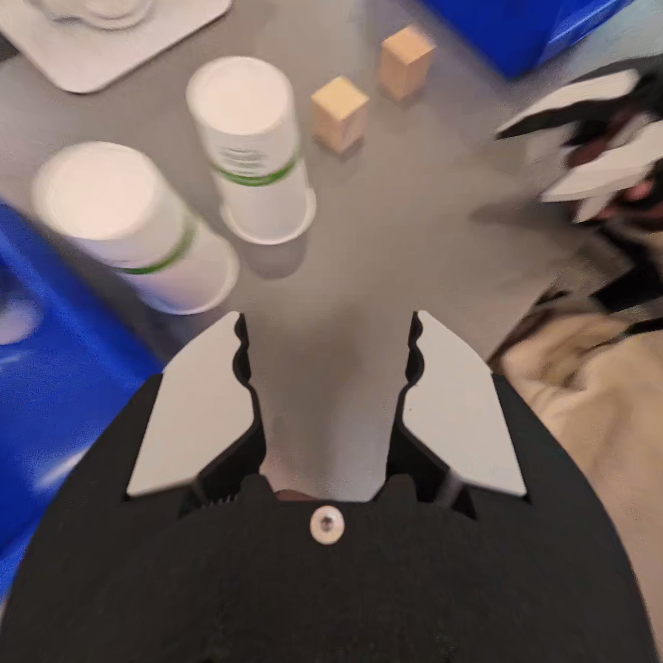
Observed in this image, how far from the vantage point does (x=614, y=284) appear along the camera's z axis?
44.8 centimetres

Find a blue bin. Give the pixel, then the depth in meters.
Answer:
(54,376), 0.237 meters

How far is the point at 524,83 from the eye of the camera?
33.9 cm

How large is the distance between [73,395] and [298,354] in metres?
0.191

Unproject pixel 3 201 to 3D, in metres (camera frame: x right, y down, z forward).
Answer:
(-0.303, -0.120, 0.257)

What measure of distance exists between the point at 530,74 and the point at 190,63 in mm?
405

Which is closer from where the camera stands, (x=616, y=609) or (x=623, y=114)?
(x=616, y=609)

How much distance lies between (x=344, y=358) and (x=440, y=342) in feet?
0.520

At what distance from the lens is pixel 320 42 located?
334 millimetres

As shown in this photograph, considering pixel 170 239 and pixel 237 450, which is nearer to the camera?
pixel 237 450

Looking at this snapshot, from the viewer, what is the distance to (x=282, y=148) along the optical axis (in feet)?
0.633

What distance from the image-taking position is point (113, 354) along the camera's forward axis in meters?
0.151

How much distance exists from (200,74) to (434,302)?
0.249m

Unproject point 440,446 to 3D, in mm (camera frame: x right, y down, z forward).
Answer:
(26, 27, 66)

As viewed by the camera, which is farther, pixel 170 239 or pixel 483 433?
pixel 170 239

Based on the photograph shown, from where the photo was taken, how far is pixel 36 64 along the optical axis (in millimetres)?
297

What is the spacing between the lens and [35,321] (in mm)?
245

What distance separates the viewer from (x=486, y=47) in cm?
33.4
